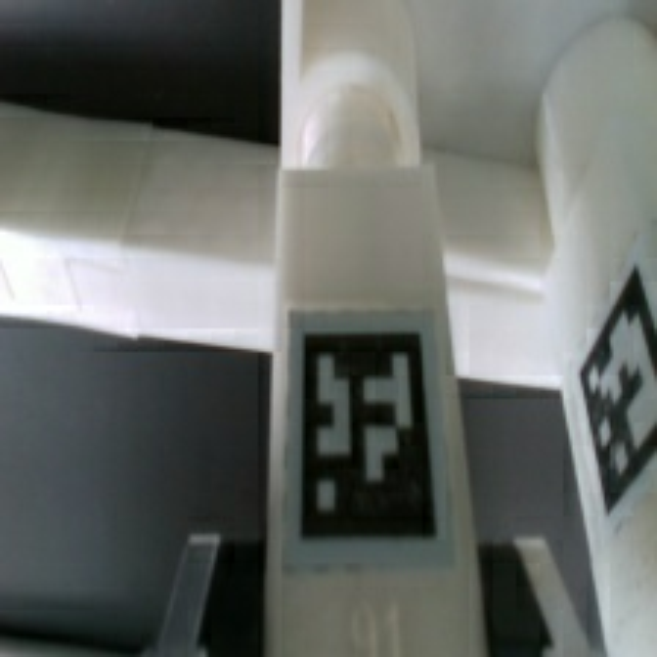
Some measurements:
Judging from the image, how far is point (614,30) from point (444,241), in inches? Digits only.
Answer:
2.0
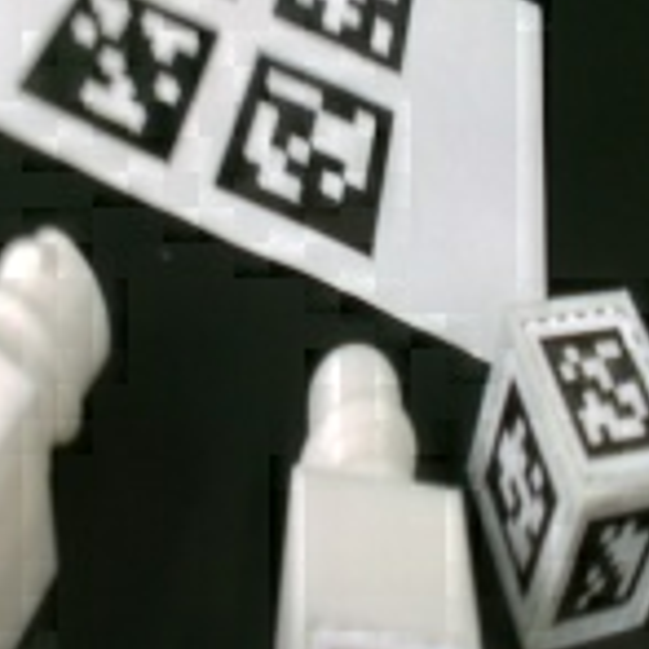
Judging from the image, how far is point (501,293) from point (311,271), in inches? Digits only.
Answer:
2.2
